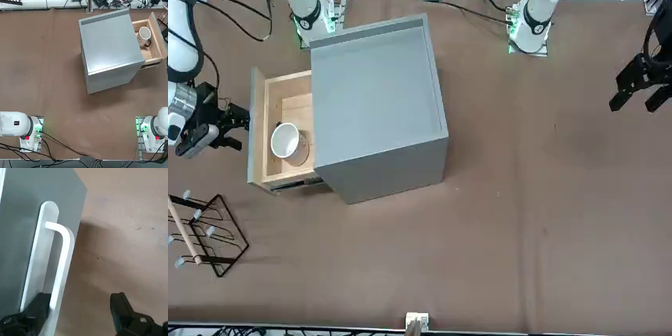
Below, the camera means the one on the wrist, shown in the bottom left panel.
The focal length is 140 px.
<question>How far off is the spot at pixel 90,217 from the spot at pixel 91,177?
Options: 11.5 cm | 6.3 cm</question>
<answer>11.5 cm</answer>
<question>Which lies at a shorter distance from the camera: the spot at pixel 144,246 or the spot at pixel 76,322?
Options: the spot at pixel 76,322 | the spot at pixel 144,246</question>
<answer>the spot at pixel 144,246</answer>
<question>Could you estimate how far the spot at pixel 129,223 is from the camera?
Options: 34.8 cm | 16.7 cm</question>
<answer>34.8 cm</answer>
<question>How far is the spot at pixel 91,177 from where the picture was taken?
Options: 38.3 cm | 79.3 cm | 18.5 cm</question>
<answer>38.3 cm</answer>
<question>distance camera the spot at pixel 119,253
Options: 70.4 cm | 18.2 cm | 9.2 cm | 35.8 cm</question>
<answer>35.8 cm</answer>
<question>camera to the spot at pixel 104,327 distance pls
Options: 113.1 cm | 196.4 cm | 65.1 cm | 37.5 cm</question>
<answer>37.5 cm</answer>
